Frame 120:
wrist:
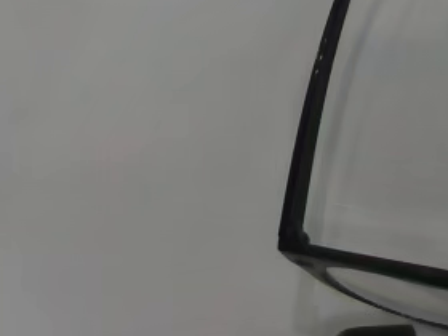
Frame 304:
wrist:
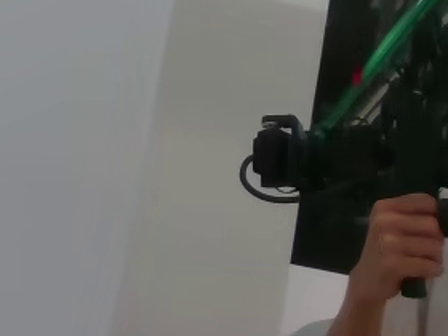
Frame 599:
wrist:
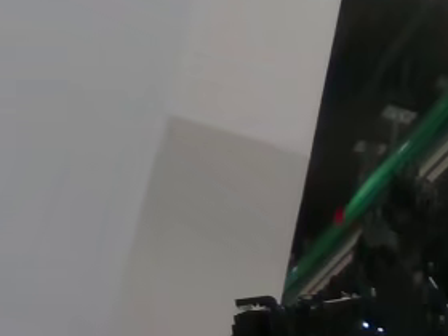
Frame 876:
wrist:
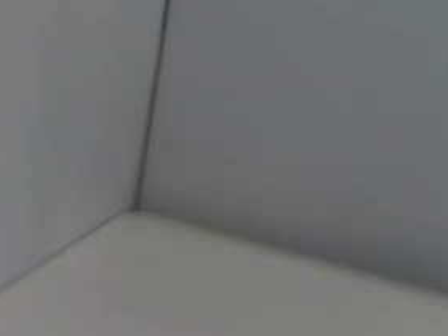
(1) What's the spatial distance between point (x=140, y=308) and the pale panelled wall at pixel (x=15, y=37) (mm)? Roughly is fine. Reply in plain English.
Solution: They're about 190 mm apart.
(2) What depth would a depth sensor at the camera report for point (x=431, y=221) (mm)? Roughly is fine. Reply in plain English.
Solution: Close to 757 mm.
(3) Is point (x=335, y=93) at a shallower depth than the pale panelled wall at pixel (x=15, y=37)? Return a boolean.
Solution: false
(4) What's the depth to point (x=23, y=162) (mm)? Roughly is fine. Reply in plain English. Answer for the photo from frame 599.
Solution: Point (x=23, y=162) sits about 877 mm away.
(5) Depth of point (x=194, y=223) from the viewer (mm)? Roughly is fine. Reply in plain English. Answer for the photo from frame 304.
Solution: That's 1980 mm.
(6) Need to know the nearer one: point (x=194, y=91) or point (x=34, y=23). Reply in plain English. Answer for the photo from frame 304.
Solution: Should be point (x=34, y=23).
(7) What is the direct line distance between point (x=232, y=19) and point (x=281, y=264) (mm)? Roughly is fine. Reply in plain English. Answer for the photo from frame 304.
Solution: I get 578 mm.
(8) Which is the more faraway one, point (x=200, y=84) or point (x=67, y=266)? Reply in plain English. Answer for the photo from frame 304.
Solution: Point (x=200, y=84), it's more distant.
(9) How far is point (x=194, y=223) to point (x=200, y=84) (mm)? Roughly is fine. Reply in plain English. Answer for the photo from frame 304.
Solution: My estimate is 326 mm.
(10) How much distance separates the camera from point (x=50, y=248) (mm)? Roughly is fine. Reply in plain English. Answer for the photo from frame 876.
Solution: About 649 mm from the camera.
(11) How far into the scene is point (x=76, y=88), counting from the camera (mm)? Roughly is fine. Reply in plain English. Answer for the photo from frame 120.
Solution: 380 mm, roughly.
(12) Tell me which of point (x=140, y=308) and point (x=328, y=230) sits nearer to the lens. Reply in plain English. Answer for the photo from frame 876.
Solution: Going with point (x=140, y=308).
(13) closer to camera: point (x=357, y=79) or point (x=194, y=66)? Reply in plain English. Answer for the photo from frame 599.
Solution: Going with point (x=194, y=66).
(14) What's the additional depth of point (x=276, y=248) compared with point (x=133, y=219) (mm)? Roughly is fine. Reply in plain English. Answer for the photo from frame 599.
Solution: 1267 mm, approximately.
